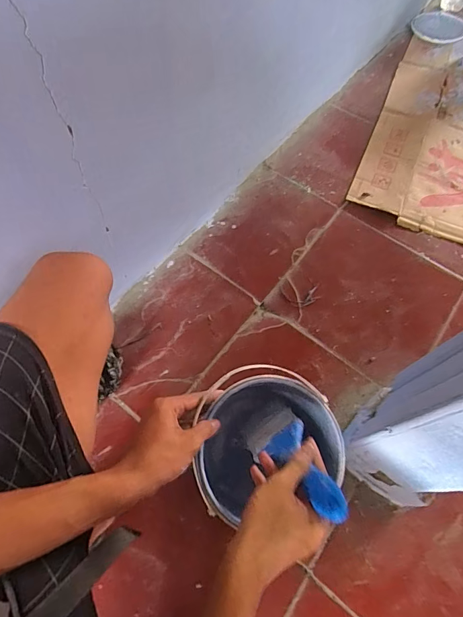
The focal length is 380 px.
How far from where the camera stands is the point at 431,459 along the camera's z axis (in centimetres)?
42.7

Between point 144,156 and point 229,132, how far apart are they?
0.263 metres

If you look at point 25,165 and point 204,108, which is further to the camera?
point 204,108

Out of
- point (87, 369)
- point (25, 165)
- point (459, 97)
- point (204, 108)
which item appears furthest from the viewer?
point (459, 97)

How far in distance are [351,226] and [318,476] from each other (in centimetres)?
64.1

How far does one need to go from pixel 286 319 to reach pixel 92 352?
16.71 inches

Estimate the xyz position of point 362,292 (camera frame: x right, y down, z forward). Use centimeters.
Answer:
(28.1, -3.7, 81.6)

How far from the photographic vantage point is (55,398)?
0.410m

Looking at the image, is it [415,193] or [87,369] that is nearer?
[87,369]

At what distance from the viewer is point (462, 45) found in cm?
124.4

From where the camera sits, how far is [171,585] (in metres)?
0.597

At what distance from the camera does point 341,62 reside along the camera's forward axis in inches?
39.35

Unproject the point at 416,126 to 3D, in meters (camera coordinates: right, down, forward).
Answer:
(0.527, -0.522, 1.055)

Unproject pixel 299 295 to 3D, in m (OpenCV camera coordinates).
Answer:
(0.143, -0.030, 0.806)

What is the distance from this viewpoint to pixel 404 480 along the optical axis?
52.7cm

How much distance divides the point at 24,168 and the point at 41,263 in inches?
4.69

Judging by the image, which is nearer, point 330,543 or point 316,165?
point 330,543

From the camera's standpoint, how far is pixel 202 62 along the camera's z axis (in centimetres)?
59.6

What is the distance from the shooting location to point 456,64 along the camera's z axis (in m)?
1.209

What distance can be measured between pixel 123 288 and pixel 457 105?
1132mm

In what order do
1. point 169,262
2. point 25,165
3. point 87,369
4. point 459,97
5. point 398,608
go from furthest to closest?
point 459,97 → point 169,262 → point 398,608 → point 87,369 → point 25,165

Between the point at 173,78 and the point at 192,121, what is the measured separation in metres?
0.109

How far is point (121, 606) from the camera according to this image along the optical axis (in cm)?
57.5
